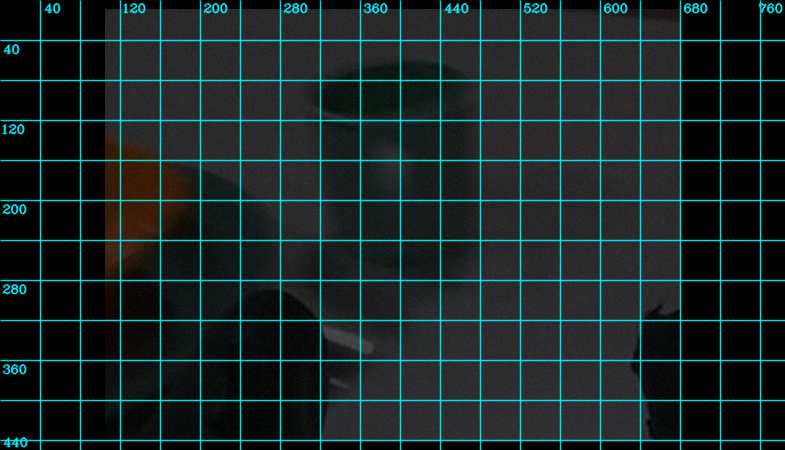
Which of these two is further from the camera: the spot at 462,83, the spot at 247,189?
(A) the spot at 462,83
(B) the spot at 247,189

(B)

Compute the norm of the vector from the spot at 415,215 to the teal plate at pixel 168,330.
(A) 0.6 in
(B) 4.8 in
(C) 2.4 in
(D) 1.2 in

(B)

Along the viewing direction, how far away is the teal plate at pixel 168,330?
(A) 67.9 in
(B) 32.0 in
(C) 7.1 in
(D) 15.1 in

(D)

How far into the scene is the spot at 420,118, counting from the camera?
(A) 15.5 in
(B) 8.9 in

(A)

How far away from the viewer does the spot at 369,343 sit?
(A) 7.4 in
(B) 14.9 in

(B)

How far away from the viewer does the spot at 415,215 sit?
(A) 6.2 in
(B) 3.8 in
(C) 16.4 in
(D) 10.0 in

(C)

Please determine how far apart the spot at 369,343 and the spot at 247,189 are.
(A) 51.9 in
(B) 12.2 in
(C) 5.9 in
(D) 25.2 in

(C)

